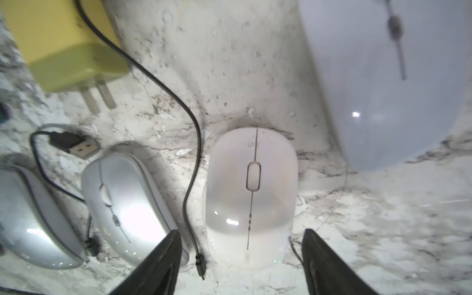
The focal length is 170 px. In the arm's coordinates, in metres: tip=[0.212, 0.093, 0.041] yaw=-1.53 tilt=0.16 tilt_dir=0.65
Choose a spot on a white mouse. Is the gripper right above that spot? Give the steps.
White mouse: pixel (251, 197)
Going straight down, the gripper lands at: (239, 230)
Error right in the picture ≈ 0.007 m
Error up in the picture ≈ 0.021 m
Picture right, in the arm's axes = (cos(yaw), sin(yaw)) = (cos(-1.53), sin(-1.53)) = (0.041, -0.999)
Picture up, in the arm's axes = (-sin(yaw), cos(yaw)) = (0.999, 0.041)
Move = error right × picture right + error up × picture up = 0.007 × (0.041, -0.999) + 0.021 × (0.999, 0.041) = (0.021, -0.006) m
Target = tip + move = (0.212, 0.093) + (0.021, -0.006) = (0.233, 0.087) m
Length of the move = √(0.021² + (-0.006)²) = 0.022 m
Lined up (within 0.02 m)? 0.022 ≥ 0.02, so no
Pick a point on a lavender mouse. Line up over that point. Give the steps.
Lavender mouse: pixel (382, 89)
Going straight down, the gripper lands at: (239, 230)
Error right in the picture ≈ 0.064 m
Error up in the picture ≈ 0.078 m
Picture right, in the arm's axes = (cos(yaw), sin(yaw)) = (cos(-1.53), sin(-1.53)) = (0.041, -0.999)
Picture up, in the arm's axes = (-sin(yaw), cos(yaw)) = (0.999, 0.041)
Move = error right × picture right + error up × picture up = 0.064 × (0.041, -0.999) + 0.078 × (0.999, 0.041) = (0.081, -0.061) m
Target = tip + move = (0.212, 0.093) + (0.081, -0.061) = (0.293, 0.032) m
Length of the move = √(0.081² + (-0.061)²) = 0.101 m
Already lined up (within 0.02 m)? 0.101 ≥ 0.02, so no
